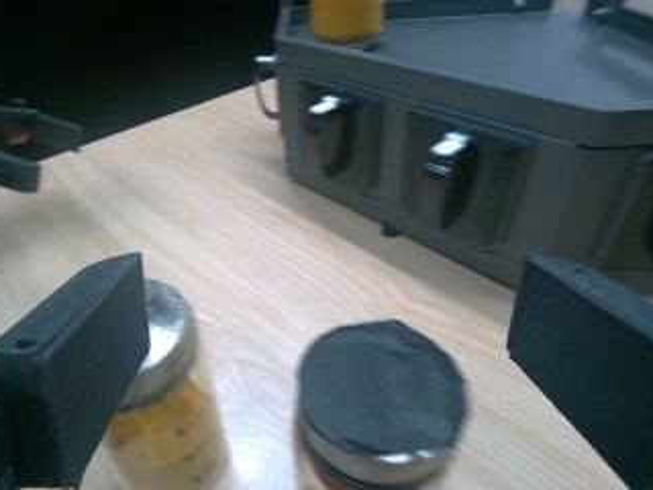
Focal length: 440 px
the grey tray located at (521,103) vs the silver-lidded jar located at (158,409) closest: The silver-lidded jar.
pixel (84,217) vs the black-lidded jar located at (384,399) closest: The black-lidded jar located at (384,399).
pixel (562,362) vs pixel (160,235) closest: Pixel (562,362).
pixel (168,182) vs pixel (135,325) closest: Pixel (135,325).
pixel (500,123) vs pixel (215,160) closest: Pixel (500,123).
